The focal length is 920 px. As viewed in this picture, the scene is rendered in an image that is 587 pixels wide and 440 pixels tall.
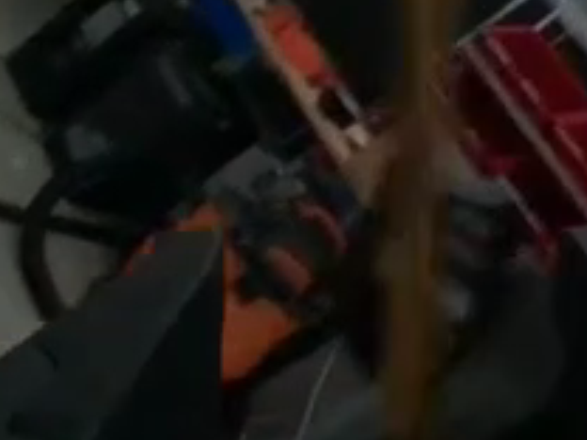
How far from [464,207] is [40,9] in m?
3.44

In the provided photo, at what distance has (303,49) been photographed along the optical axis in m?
2.91

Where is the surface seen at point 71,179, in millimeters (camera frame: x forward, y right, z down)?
(2714, -650, -127)

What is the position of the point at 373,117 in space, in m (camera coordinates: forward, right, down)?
(3.037, 0.271, -0.350)

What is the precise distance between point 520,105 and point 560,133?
18.7 centimetres

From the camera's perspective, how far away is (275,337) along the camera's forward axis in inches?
100.75

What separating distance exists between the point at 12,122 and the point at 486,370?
278.4cm

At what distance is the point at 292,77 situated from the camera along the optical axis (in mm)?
2797

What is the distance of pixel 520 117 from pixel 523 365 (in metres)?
3.52

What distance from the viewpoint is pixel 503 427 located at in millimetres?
145

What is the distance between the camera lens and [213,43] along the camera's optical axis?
3105 millimetres

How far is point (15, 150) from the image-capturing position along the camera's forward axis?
2693mm

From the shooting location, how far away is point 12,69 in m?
2.94

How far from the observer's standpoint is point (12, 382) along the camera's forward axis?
0.07 metres

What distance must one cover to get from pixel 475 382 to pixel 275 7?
291.6 cm

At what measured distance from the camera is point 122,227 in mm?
2923

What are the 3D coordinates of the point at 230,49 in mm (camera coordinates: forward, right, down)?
(3079, -214, -586)
